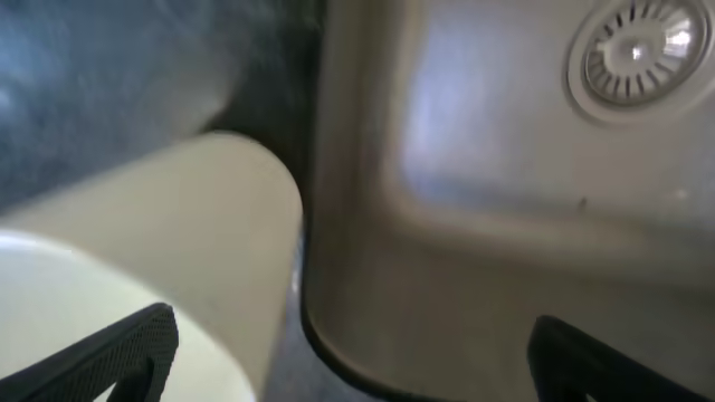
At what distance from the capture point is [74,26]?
125mm

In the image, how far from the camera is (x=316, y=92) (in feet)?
0.43

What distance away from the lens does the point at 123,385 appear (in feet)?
0.26

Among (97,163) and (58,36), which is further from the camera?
(97,163)

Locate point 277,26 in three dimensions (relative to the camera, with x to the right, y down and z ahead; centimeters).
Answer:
(-2.6, -5.8, 11.9)

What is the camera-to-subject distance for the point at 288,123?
13.6cm

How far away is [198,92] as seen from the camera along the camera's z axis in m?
0.13

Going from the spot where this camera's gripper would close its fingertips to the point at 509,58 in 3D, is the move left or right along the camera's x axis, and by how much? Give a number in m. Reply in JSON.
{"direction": "right", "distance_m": 0.052}

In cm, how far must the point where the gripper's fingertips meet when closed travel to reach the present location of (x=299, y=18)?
9.5

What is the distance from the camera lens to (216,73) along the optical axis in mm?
129

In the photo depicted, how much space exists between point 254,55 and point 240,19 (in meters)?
0.01

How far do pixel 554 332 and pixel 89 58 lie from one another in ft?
0.57

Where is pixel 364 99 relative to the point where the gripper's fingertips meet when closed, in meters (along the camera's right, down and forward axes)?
(0.003, -0.069, 0.035)

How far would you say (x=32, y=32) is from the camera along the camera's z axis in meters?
0.13

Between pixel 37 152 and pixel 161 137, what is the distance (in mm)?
60

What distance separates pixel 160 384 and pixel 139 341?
0.063 ft

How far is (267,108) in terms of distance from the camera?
0.14 m

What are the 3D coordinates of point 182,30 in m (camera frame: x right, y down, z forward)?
(-0.058, -0.058, 0.122)

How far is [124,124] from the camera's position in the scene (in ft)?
0.47

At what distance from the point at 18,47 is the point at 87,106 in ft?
0.09

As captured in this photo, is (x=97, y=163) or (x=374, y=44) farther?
(x=97, y=163)

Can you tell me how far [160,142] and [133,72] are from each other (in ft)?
0.09

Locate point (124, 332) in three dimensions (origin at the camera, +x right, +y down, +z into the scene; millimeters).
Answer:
(-48, 27, 76)

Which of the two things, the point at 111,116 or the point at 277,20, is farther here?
the point at 111,116
